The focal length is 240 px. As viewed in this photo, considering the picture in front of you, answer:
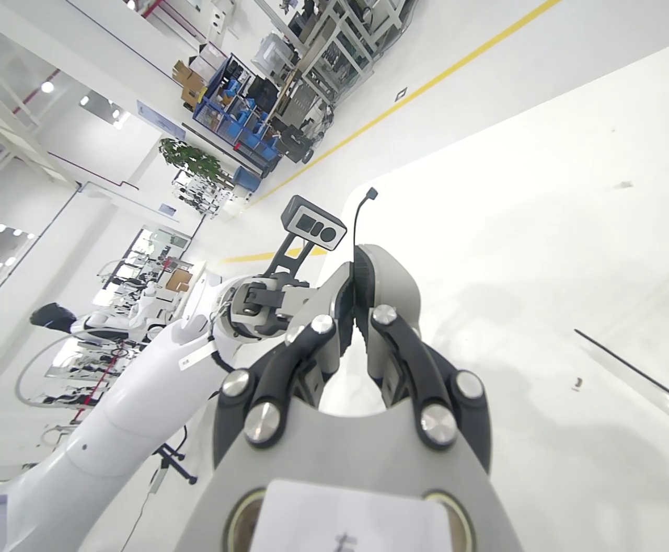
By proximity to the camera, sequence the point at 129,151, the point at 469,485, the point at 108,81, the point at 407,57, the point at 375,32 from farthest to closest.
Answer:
the point at 129,151 > the point at 108,81 > the point at 375,32 > the point at 407,57 > the point at 469,485

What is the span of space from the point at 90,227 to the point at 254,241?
13.929 feet

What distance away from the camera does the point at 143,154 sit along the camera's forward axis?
17.490 ft

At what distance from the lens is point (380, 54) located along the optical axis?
3186 millimetres

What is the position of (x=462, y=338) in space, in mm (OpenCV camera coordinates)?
(133, 99, 286)

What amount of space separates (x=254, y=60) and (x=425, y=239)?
14.557ft

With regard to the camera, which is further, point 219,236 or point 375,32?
point 219,236

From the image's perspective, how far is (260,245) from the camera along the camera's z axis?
11.113ft

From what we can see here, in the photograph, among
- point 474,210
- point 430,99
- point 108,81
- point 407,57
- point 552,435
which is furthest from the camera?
point 108,81

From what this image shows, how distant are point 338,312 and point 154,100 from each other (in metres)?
5.642

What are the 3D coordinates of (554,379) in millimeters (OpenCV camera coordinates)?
(185, 112, 216)

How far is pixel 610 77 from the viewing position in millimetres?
299

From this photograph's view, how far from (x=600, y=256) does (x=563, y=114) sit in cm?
22.3

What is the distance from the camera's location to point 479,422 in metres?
0.061

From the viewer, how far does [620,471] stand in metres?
0.168

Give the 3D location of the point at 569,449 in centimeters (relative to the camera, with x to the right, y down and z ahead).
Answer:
(17.7, 15.7, 19.1)

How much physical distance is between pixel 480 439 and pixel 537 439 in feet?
0.750

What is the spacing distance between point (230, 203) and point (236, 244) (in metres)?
1.956

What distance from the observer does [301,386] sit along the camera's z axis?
7.5 centimetres

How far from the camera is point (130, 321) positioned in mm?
2083

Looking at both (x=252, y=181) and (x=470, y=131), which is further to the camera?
(x=252, y=181)

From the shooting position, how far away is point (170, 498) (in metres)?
2.094

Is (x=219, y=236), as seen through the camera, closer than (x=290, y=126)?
No
